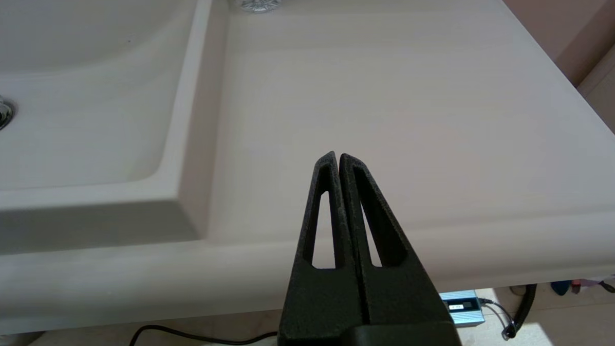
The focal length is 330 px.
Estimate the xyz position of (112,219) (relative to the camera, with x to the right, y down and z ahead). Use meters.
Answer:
(-0.124, 0.030, 0.212)

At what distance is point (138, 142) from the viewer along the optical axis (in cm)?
33.7

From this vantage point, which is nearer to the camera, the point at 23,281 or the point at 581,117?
the point at 23,281

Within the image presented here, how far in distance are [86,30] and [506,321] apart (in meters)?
1.26

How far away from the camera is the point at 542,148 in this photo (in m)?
0.29

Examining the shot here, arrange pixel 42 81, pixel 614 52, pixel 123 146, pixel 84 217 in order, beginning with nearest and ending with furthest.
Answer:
1. pixel 84 217
2. pixel 123 146
3. pixel 42 81
4. pixel 614 52

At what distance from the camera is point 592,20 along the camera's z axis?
562mm

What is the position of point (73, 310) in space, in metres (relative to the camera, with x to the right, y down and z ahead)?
(-0.164, 0.096, 0.231)

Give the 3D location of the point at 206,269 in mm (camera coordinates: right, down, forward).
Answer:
(-70, 67, 231)

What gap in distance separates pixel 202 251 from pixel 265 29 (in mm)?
288

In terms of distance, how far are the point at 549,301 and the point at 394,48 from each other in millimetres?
1119

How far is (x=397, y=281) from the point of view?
7.4 cm

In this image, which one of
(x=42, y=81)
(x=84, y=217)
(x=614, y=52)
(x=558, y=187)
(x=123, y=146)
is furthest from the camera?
(x=614, y=52)

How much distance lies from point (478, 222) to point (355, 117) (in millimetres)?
143

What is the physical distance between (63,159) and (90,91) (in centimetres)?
11.6

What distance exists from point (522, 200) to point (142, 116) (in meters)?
0.37

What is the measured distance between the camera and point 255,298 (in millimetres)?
237

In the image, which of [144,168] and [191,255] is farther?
[144,168]

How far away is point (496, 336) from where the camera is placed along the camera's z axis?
977 millimetres

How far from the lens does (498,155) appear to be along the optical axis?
286 mm

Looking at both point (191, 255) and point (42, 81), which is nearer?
point (191, 255)

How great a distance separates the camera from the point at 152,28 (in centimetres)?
41.9

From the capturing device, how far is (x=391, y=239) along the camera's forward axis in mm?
91
